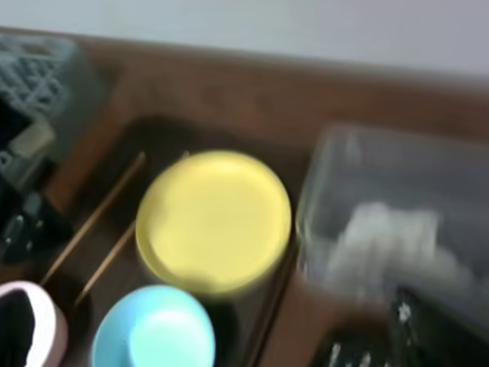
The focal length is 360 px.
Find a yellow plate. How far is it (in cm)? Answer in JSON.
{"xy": [213, 228], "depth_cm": 43.7}
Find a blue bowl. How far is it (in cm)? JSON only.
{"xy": [154, 340], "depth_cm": 38.0}
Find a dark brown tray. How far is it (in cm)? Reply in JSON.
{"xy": [160, 137], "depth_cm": 53.4}
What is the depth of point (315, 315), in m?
0.364
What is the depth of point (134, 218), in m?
0.471
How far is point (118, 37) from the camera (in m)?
0.698
